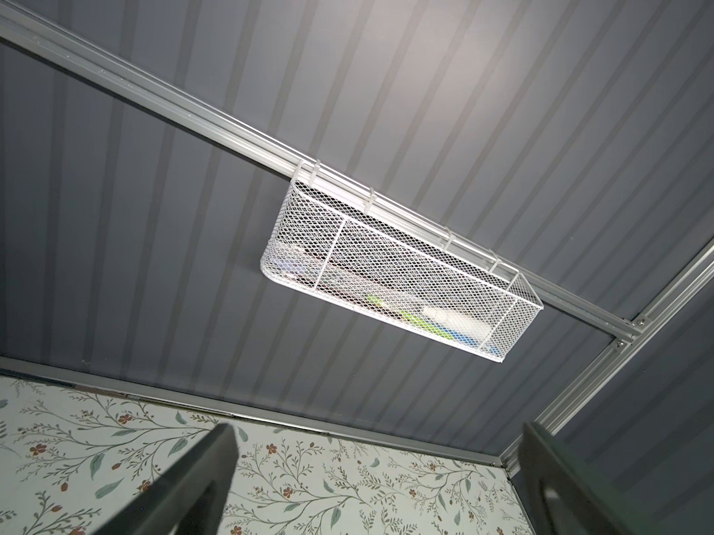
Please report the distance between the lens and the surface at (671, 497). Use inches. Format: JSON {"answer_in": 20.0}
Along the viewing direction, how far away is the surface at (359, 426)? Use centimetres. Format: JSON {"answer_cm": 70.4}
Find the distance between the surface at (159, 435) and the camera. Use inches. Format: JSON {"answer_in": 19.9}
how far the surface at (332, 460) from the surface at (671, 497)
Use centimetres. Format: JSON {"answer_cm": 62.6}
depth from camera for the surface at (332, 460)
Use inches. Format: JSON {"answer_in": 23.3}
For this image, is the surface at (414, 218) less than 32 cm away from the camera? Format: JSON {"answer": false}
